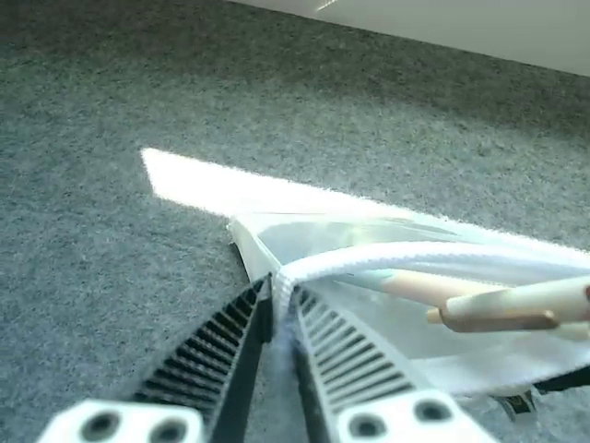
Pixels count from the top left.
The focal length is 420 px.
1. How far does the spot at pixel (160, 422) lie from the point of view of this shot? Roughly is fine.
7 centimeters, roughly.
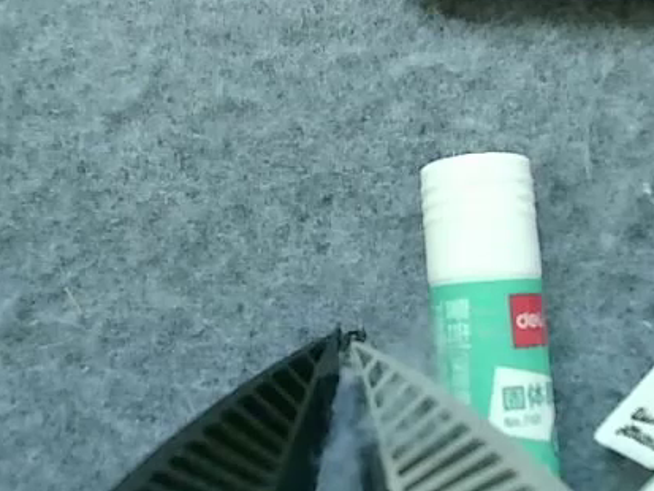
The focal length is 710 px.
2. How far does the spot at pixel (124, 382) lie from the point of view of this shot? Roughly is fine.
15 centimeters, roughly.
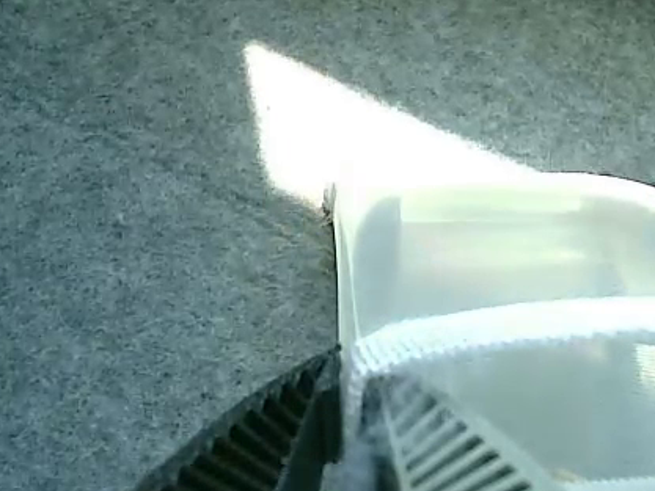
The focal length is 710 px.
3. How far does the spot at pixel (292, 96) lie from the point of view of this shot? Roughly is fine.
33 centimeters, roughly.
